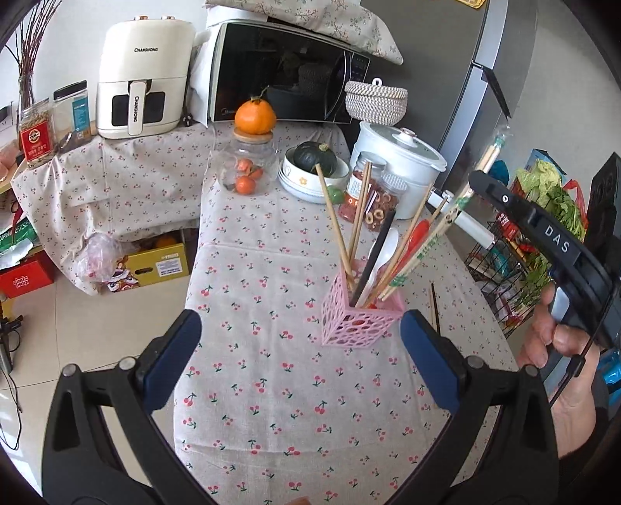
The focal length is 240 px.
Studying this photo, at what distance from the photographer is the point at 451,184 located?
0.73 metres

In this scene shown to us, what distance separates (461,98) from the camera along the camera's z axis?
0.51 meters

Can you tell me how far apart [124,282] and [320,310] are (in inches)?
22.68

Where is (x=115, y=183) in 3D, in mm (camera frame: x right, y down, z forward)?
(-428, -141, 421)

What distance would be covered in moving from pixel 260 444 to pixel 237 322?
161 millimetres

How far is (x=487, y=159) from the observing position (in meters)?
0.14

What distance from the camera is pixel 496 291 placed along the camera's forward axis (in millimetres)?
495

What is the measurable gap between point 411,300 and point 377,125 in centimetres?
43.2

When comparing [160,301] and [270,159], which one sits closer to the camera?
[270,159]

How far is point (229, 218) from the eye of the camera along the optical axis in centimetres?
42.7

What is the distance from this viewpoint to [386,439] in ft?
0.68

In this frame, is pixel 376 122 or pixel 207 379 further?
pixel 376 122

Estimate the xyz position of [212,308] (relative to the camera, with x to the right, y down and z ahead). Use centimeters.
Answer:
(-11.8, 8.7, 30.0)

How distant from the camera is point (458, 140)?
57.6 centimetres

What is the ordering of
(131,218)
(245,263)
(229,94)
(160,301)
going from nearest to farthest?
(245,263) → (229,94) → (131,218) → (160,301)

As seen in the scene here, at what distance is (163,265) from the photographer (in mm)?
592

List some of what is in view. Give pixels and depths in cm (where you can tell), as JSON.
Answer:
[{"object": "red spoon", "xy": [412, 240]}, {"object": "pink basket", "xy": [361, 315], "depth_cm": 24.4}, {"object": "white spoon", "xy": [382, 256]}, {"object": "table", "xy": [271, 408], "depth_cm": 22.2}]

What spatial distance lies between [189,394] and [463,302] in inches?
20.02
